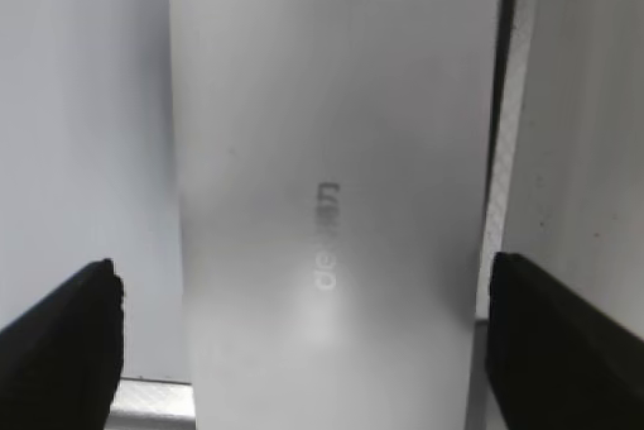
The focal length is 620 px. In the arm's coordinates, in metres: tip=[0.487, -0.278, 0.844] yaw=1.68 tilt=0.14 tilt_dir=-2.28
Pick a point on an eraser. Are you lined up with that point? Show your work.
Eraser: at (331, 178)
Going straight down, the gripper lands at: (306, 270)
Gap right in the image ~ 0.005 m
Gap up in the image ~ 0.021 m
Image right, in the arm's axes = (cos(yaw), sin(yaw)) = (cos(1.68), sin(1.68)) = (-0.109, 0.994)
Image up, in the arm's axes = (-sin(yaw), cos(yaw)) = (-0.994, -0.109)
Move = gap right * image right + gap up * image up = 0.005 * (-0.109, 0.994) + 0.021 * (-0.994, -0.109) = (-0.021, 0.003) m
Goal = tip + move = (0.487, -0.278) + (-0.021, 0.003) = (0.466, -0.275) m
Length of the move = sqrt((-0.021)**2 + 0.003**2) = 0.021 m
Lined up (within 0.02 m)? 0.021 >= 0.02, so no
